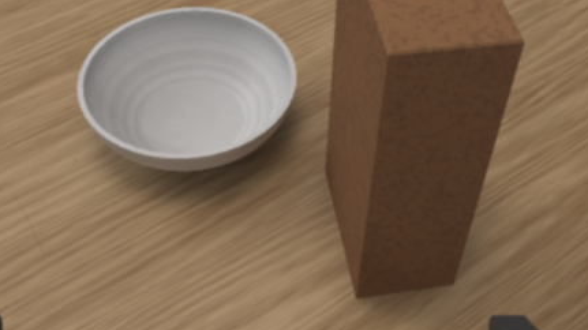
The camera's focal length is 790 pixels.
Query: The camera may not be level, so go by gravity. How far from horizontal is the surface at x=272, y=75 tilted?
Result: 53 degrees
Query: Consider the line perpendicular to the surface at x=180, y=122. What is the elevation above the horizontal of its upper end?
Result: 90 degrees
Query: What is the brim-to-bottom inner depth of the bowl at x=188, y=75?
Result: 1.3 inches
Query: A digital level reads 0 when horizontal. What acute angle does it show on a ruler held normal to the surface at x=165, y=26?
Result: 19 degrees
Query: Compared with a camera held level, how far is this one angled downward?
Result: 50 degrees
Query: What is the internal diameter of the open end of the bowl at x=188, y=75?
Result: 4.0 inches
